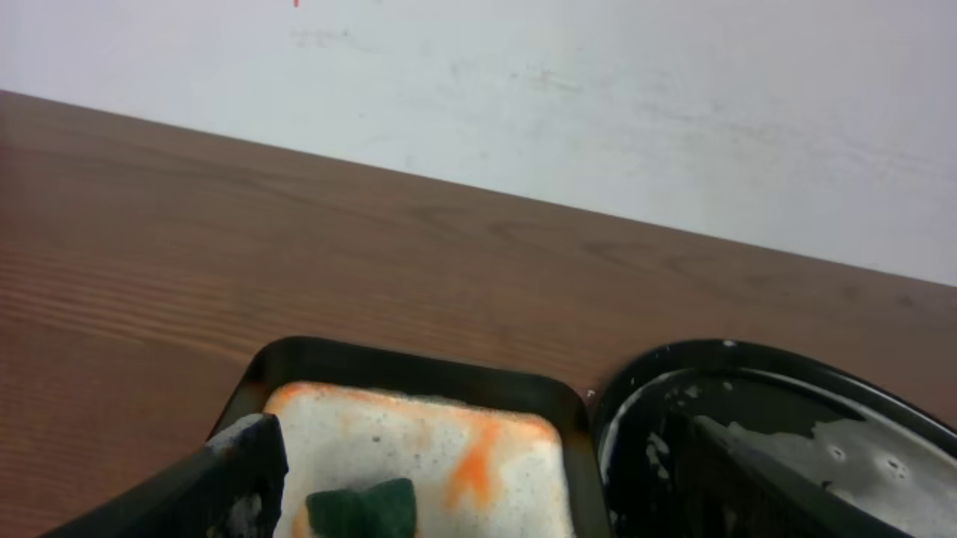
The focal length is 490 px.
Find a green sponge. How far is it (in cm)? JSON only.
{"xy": [374, 513], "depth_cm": 21.4}
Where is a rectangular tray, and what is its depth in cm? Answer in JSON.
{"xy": [301, 357], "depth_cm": 29.1}
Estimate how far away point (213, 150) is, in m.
0.544
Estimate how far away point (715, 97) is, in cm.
54.1
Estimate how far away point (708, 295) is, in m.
0.507
